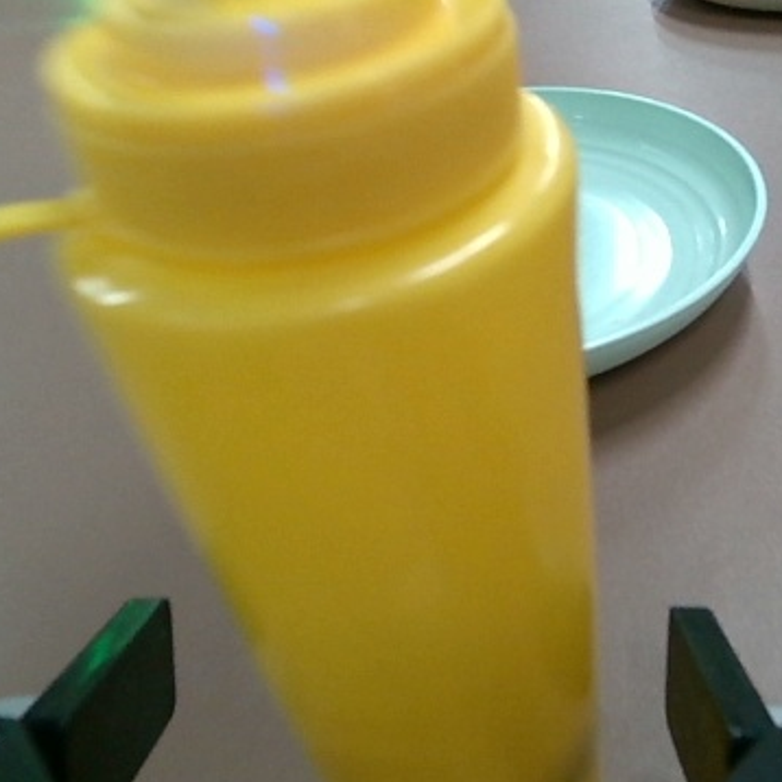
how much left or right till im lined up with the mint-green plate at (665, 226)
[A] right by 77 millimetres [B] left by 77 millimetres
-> A
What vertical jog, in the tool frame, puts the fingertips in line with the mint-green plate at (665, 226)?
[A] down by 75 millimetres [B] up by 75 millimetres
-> B
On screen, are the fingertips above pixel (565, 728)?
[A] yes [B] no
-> A
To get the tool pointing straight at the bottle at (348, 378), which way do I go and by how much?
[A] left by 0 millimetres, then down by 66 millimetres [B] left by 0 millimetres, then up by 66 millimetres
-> B
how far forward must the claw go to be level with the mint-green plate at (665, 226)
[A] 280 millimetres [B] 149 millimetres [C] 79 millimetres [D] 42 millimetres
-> B
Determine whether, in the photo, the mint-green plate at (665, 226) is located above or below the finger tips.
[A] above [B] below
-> A
